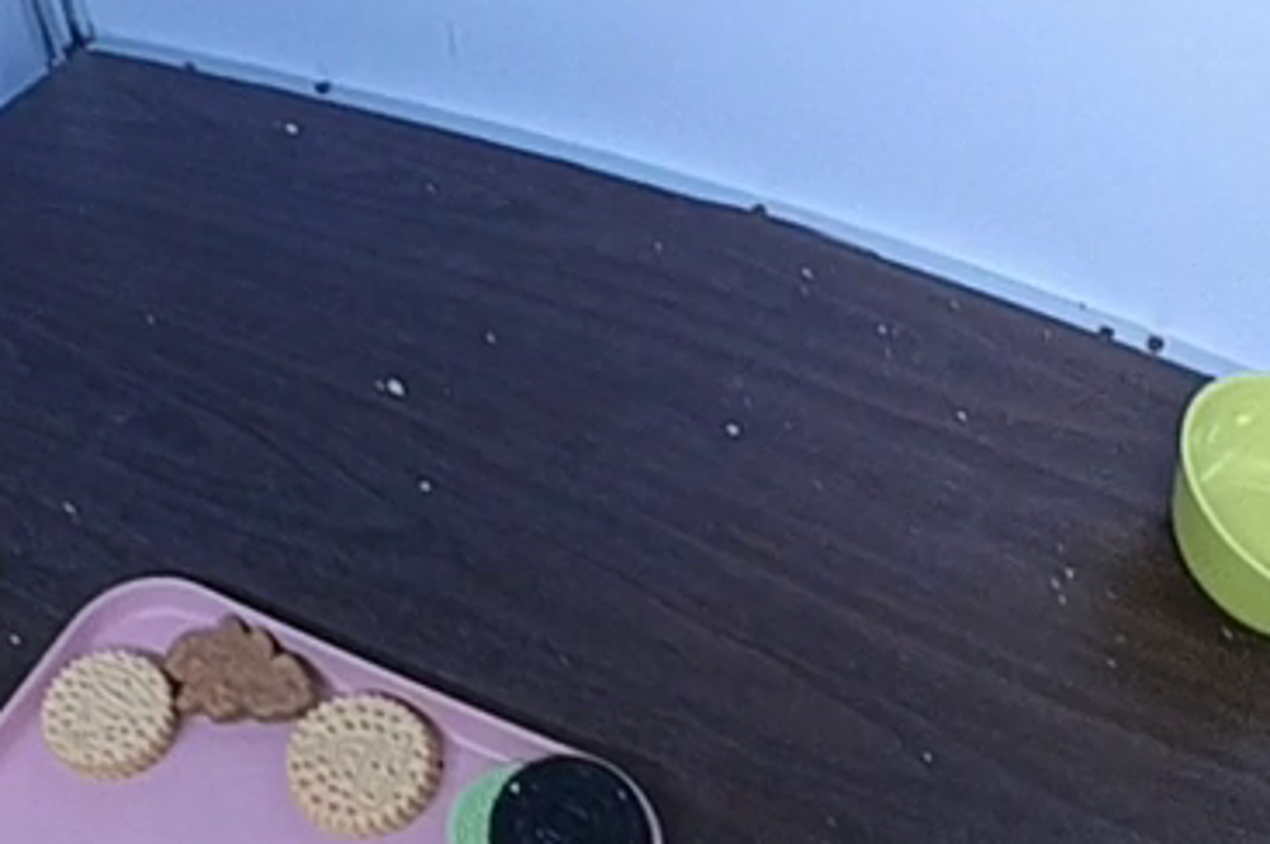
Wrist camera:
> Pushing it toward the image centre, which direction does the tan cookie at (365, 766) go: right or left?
right
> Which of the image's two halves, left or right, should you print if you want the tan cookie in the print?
left
